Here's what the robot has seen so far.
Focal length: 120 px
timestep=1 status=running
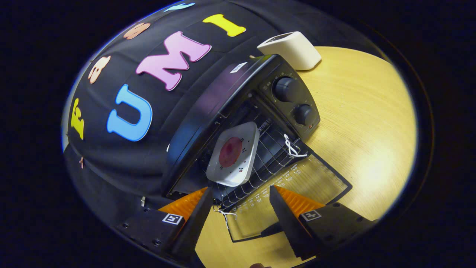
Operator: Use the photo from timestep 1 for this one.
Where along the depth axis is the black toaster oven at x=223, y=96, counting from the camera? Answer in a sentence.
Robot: I'd say 5.7 inches.
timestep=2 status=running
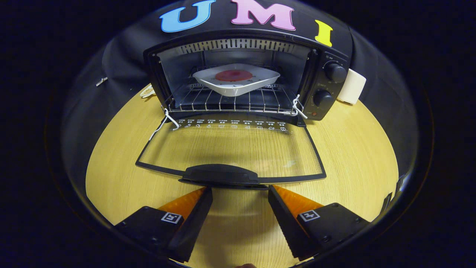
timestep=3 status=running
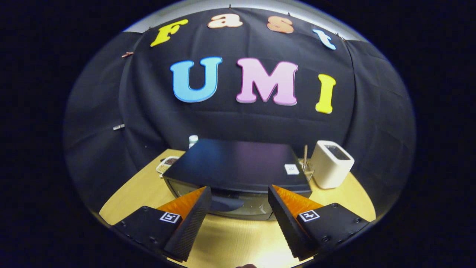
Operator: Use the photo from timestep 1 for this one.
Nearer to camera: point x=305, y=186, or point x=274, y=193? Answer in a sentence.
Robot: I'd say point x=274, y=193.
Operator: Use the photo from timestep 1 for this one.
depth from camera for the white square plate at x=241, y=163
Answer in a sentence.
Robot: I'd say 8.5 inches.
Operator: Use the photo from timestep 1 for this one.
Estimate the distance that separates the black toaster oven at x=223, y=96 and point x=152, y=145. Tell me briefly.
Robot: Around 27.6 inches, point to point.
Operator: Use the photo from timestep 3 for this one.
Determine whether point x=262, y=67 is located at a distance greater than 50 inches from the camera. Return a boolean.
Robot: False
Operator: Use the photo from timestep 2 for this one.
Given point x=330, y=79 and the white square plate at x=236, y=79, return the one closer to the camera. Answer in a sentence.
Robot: Point x=330, y=79 is closest.
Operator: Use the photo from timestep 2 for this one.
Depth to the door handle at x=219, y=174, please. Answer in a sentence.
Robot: It's roughly 5.2 inches from the lens.
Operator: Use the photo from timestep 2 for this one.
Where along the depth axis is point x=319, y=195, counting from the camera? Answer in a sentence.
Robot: I'd say 5.6 inches.
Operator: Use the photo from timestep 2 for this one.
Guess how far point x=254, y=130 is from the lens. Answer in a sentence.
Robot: I'd estimate 8.8 inches.
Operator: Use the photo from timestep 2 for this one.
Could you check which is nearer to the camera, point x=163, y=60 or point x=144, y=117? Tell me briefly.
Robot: Closer: point x=163, y=60
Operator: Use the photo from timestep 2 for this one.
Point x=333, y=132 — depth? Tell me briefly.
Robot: Maybe 9.1 inches.
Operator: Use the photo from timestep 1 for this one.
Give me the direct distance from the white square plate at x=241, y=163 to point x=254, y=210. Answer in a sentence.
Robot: I'd say 5.5 inches.
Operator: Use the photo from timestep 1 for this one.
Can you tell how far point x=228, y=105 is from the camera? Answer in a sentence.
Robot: The camera is 5.1 inches from point x=228, y=105.
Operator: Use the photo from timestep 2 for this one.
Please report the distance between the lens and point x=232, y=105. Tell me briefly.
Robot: Estimated at 7.9 inches.
